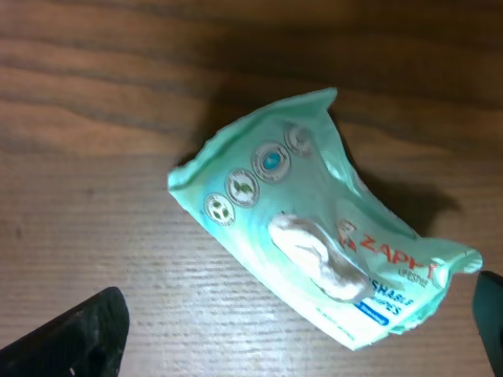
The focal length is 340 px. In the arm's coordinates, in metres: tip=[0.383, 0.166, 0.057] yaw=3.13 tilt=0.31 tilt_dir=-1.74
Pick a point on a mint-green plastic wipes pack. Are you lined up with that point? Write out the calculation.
Mint-green plastic wipes pack: pixel (269, 187)
Spot straight below the gripper: (287, 271)
Gap right in the image ≈ -0.006 m
Gap up in the image ≈ 0.031 m
Image right, in the arm's axes = (cos(yaw), sin(yaw)) = (cos(3.13), sin(3.13)) = (-1.000, 0.012)
Image up, in the arm's axes = (-sin(yaw), cos(yaw)) = (-0.012, -1.000)
Move = gap right × image right + gap up × image up = -0.006 × (-1.000, 0.012) + 0.031 × (-0.012, -1.000) = (0.006, -0.031) m
Goal = tip + move = (0.383, 0.166) + (0.006, -0.031) = (0.389, 0.135) m
Length of the move = √(0.006² + (-0.031)²) = 0.032 m
Lined up (within 0.02 m)? 0.032 ≥ 0.02, so no
